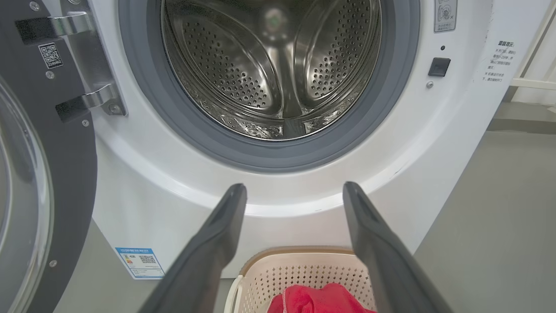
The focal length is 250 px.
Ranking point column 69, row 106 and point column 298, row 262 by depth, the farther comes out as point column 298, row 262.
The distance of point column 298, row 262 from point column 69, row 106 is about 42.0 cm.
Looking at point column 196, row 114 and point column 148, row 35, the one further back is point column 196, row 114.
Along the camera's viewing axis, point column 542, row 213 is 80.1 cm out.
